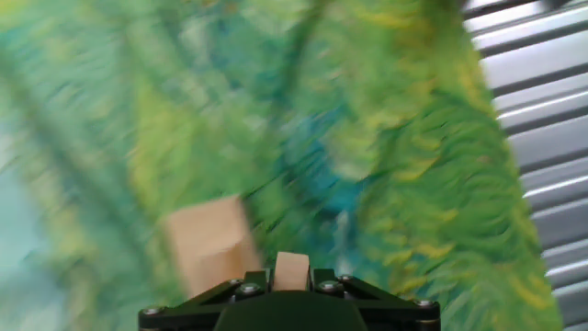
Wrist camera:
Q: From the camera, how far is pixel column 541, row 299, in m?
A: ~0.405 m
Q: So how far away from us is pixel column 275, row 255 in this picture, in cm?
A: ~39.7 cm
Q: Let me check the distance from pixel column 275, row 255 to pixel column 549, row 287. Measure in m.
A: ~0.269 m
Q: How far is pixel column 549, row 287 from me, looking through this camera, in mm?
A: ~405 mm
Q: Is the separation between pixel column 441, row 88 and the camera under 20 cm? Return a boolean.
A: False
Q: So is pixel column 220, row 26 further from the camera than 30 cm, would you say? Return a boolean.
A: True
